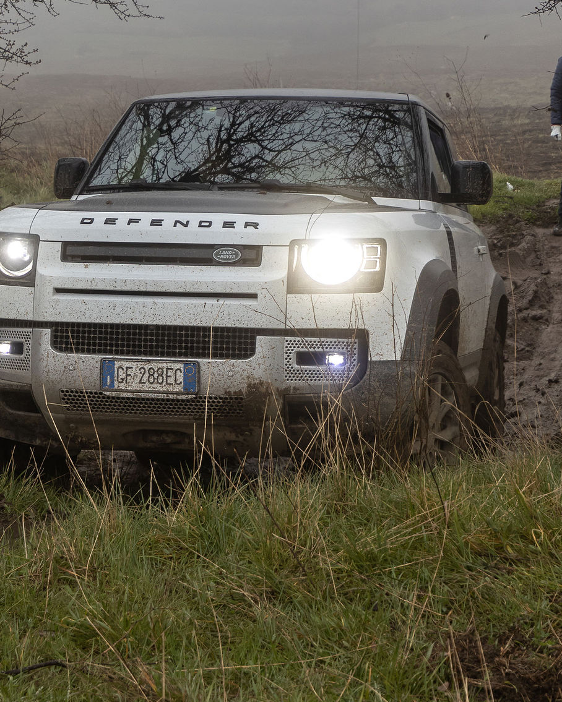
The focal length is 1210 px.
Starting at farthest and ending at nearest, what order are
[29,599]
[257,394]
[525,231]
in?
[525,231] > [257,394] > [29,599]

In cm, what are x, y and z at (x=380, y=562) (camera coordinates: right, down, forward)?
(32, 68, 408)

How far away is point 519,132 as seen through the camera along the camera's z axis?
110 ft

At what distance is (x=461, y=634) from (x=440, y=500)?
83 centimetres

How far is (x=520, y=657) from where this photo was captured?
3392 millimetres

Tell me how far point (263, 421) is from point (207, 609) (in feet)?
4.34

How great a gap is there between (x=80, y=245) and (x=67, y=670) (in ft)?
7.60

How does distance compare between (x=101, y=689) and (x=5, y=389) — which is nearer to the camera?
(x=101, y=689)

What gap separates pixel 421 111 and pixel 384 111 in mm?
265

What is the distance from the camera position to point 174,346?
5136 mm

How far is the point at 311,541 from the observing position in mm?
4085

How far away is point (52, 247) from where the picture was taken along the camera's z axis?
5.28m

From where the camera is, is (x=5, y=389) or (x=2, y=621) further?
(x=5, y=389)

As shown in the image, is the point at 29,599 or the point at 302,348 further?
the point at 302,348

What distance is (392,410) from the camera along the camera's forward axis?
16.6ft

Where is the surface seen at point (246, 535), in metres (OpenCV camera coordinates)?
(-0.12, 0.64, 4.33)

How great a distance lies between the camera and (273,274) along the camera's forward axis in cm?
506

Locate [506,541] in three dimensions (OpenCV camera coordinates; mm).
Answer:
(733, 612, 4104)

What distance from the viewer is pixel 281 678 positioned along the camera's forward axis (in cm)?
329

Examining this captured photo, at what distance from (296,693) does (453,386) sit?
8.69 ft

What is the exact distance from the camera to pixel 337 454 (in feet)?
15.3

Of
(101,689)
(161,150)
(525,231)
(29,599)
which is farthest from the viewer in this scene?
(525,231)

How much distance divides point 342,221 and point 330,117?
1545 mm
